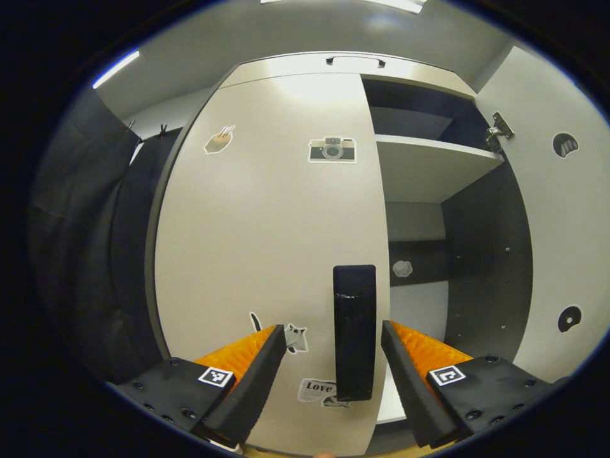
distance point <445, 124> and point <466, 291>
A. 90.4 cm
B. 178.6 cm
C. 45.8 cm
C
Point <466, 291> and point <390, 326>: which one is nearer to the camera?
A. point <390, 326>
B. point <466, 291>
A
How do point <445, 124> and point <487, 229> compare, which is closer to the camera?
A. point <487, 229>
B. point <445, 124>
A
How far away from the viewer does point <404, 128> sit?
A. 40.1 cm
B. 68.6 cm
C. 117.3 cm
A
